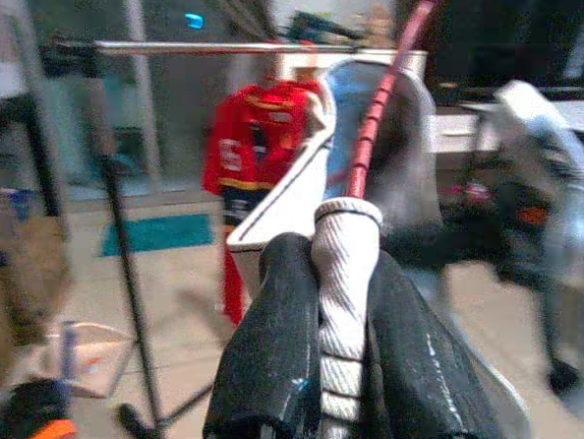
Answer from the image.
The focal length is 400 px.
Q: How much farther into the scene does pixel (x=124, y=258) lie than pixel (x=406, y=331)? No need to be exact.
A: 680 millimetres
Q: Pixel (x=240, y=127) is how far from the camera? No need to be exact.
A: 936 millimetres
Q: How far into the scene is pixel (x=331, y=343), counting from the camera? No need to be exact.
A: 70 millimetres
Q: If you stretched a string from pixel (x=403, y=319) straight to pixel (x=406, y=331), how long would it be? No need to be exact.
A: 2 millimetres
